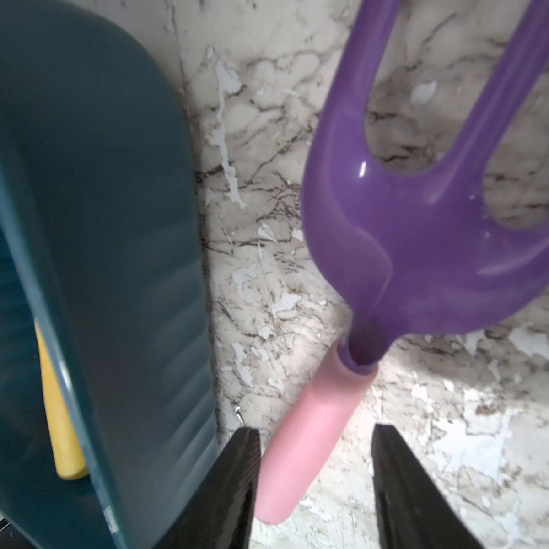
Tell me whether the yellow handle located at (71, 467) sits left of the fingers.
yes

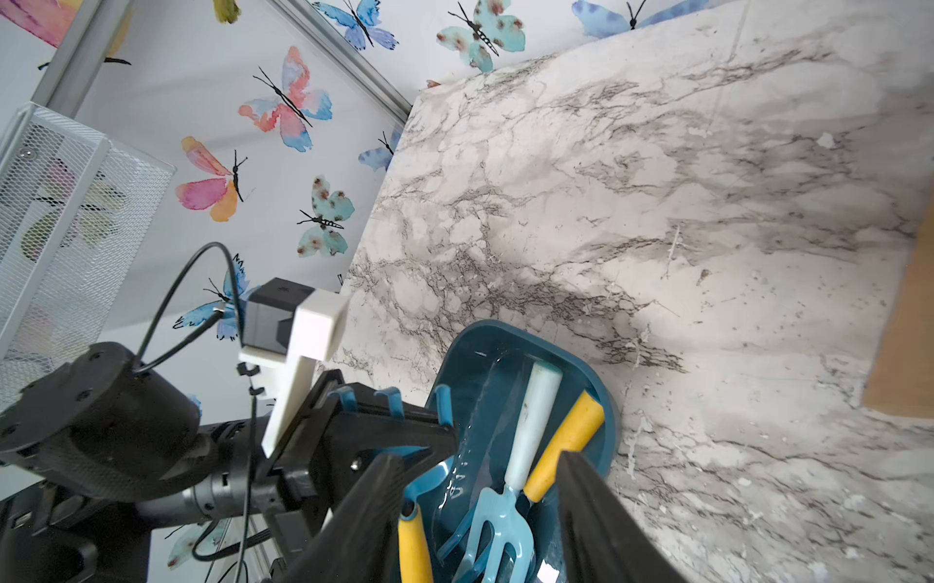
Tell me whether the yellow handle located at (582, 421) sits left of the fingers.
no

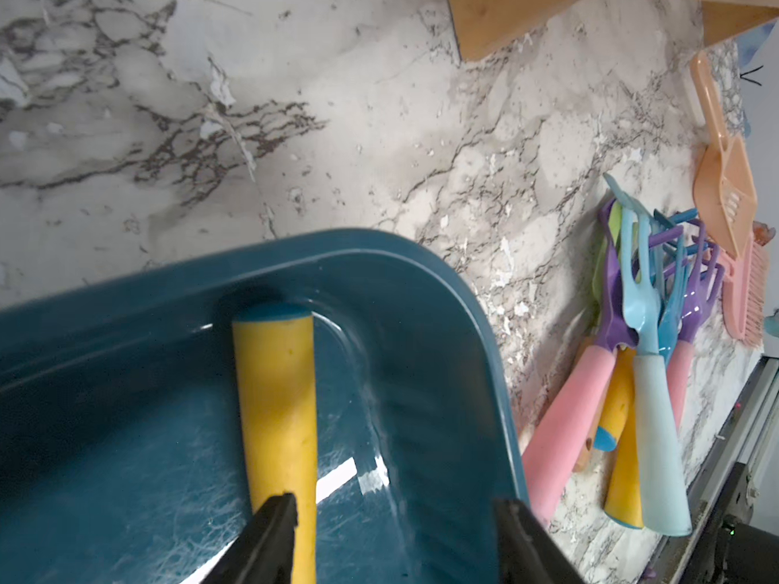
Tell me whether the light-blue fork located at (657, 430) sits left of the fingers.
no

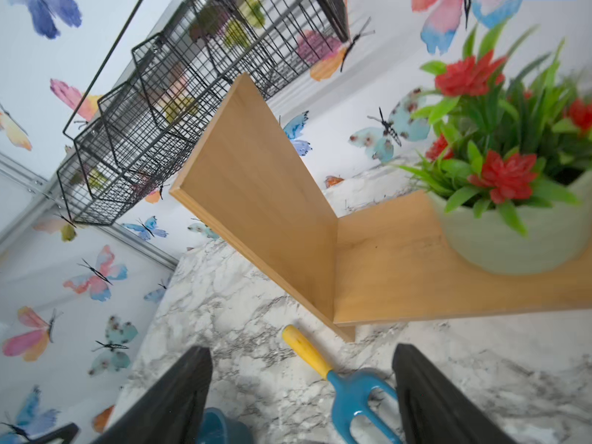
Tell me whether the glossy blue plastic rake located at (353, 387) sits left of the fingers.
no

